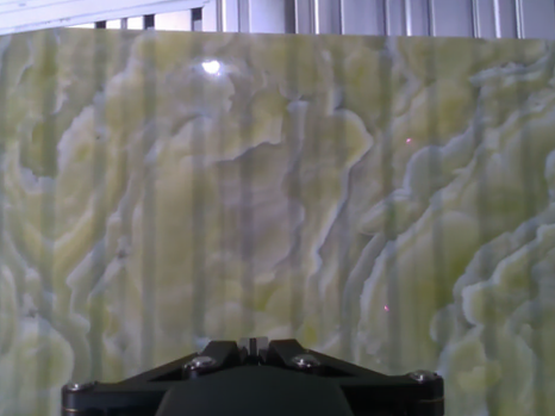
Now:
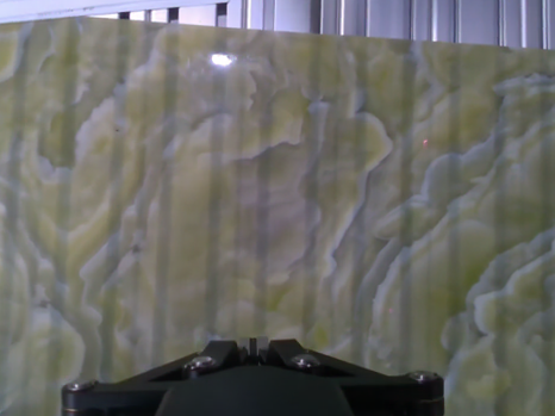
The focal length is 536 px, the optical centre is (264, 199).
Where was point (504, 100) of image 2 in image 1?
[481, 91]
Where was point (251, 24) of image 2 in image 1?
[227, 27]
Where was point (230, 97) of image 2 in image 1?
[209, 99]
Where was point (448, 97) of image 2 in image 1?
[425, 90]
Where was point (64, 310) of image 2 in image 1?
[53, 319]
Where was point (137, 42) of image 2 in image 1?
[114, 50]
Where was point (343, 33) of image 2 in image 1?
[318, 32]
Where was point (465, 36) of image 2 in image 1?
[439, 29]
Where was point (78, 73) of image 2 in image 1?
[57, 83]
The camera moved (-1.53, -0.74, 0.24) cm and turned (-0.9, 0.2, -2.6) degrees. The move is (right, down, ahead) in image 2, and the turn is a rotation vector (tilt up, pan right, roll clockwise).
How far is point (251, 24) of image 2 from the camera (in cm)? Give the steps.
Match in image 1: (227, 27)
Lens distortion: small
Corrected for the turn = (227, 27) rotated by (0.9, -0.2, 2.6) degrees = (233, 16)
Shift in x = 233 - 251 = -18 px
Pixels from centre = 233 - 264 = -31 px
Depth = (focal length * move right - pixels from centre * move ahead) / shift = (536 * (-1.53) - (-31) * 0.24) / (-18) = (-820.08 - (-7.44)) / (-18) = -812.64 / (-18) = 45.1 cm
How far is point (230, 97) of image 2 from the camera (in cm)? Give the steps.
Match in image 1: (209, 99)
Lens distortion: small
Corrected for the turn = (209, 99) rotated by (0.9, -0.2, 2.6) degrees = (212, 88)
Shift in x = 212 - 230 = -18 px
Pixels from centre = 212 - 264 = -52 px
Depth = (focal length * move right - pixels from centre * move ahead) / shift = (536 * (-1.53) - (-52) * 0.24) / (-18) = (-820.08 - (-12.48)) / (-18) = -807.6 / (-18) = 44.9 cm
